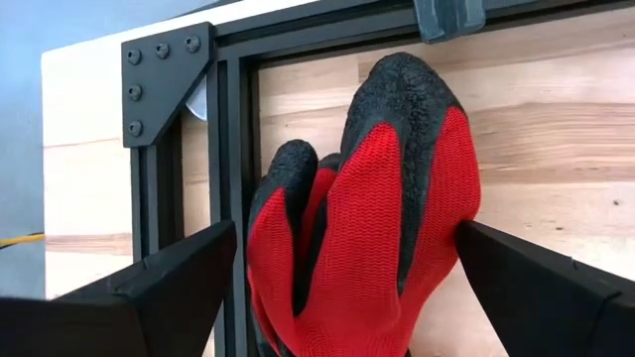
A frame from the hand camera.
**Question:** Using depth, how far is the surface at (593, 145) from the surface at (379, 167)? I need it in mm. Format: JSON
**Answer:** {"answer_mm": 104}

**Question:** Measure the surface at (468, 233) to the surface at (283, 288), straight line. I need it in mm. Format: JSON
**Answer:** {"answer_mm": 60}

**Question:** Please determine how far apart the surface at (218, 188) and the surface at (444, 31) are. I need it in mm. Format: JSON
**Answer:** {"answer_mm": 125}

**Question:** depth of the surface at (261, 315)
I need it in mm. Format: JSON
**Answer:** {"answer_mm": 115}

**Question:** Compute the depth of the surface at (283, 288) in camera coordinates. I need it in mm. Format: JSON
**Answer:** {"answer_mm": 99}

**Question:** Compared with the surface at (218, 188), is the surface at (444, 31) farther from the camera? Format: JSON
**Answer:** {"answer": false}

